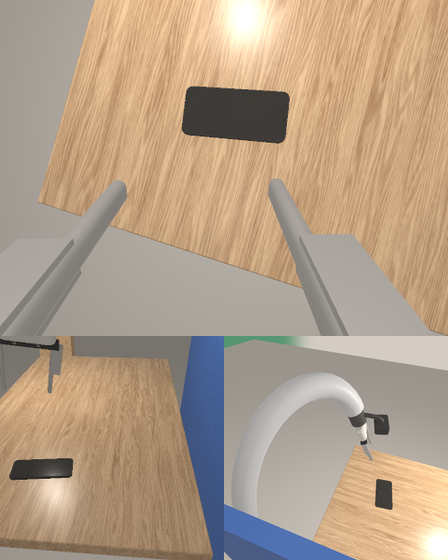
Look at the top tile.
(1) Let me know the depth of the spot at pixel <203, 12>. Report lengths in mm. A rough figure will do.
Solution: Its depth is about 433 mm.
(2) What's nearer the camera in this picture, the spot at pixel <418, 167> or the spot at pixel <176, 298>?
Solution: The spot at pixel <418, 167>, by the look of it.
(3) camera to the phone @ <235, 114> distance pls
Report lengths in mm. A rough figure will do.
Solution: About 407 mm from the camera.
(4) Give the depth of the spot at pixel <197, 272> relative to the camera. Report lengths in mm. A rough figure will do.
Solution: 1074 mm from the camera.
